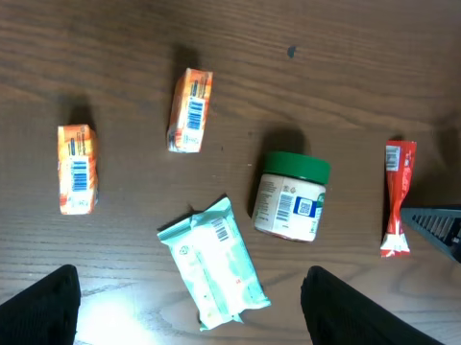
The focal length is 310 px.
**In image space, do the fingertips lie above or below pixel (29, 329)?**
Above

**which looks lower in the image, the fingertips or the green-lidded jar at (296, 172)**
The fingertips

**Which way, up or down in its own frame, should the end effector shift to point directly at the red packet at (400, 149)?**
Down

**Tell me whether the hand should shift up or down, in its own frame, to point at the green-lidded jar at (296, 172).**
Down

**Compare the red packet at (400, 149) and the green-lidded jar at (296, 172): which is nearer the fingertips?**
The green-lidded jar

